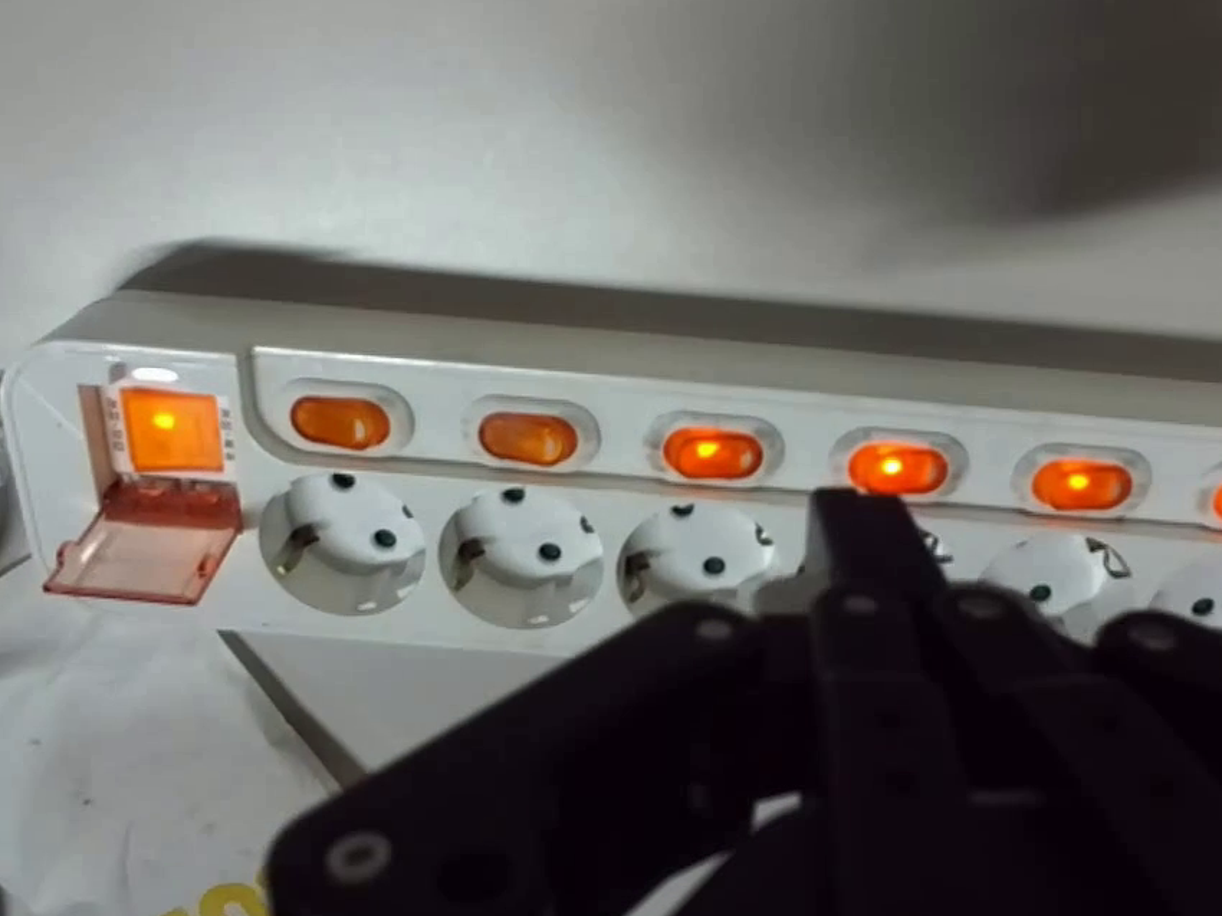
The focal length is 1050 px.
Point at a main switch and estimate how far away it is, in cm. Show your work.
Location: (173, 427)
Edge pixels: (121, 430), (220, 430)
Size in pixels = 220 - 121 = 99 px
Actual size ≈ 2.2 cm
Depth = focal length · actual size / size in pixels = 1050 · 2.2 / 99 = 23.3 cm
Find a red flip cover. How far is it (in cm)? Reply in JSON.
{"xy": [145, 555], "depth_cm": 23.6}
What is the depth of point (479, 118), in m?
0.24
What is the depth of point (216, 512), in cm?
24.6
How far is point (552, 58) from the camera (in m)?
0.23
